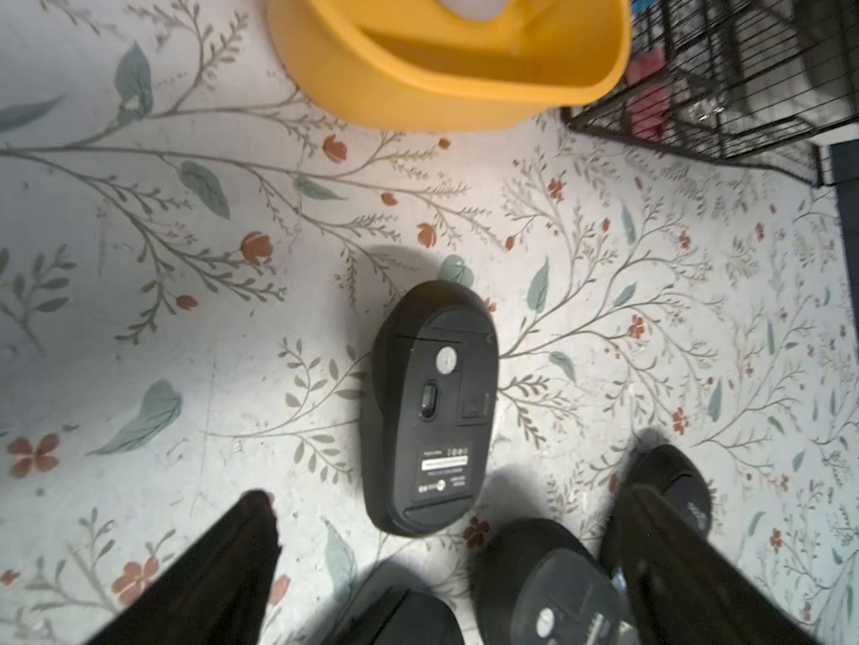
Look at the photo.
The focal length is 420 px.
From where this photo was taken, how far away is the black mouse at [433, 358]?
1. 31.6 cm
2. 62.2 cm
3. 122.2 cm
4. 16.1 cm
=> 4.
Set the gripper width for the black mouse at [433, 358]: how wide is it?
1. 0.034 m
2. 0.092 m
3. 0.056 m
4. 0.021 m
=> 3.
